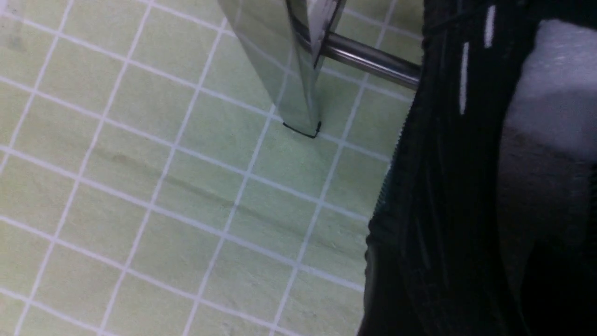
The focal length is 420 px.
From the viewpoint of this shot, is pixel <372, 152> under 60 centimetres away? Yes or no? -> Yes
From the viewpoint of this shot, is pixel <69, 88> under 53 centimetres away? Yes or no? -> Yes
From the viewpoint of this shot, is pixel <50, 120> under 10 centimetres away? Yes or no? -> No
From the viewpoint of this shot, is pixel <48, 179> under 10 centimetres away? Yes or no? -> No
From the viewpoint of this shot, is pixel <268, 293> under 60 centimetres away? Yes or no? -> Yes
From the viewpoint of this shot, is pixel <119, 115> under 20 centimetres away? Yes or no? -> No
